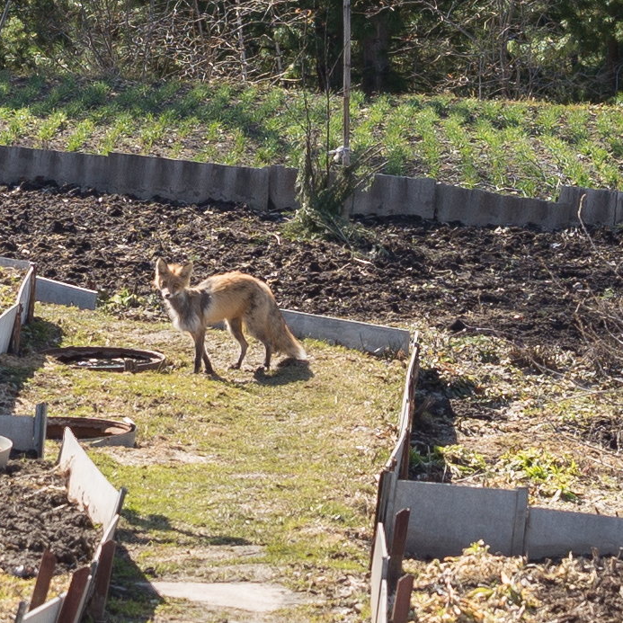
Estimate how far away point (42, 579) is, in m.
8.961
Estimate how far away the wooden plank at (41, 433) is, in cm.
1403.1
